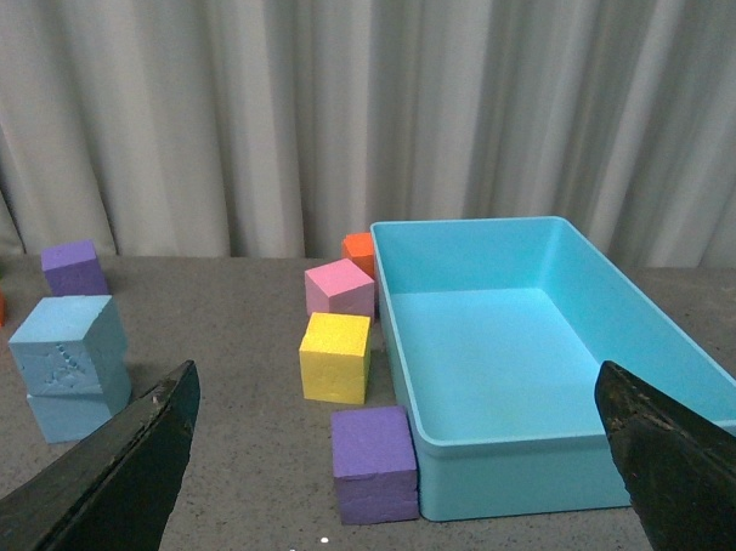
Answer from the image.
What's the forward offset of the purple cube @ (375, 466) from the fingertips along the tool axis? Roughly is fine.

14 cm

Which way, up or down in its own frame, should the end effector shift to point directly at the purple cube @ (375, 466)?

down

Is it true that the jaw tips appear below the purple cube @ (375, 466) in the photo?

no

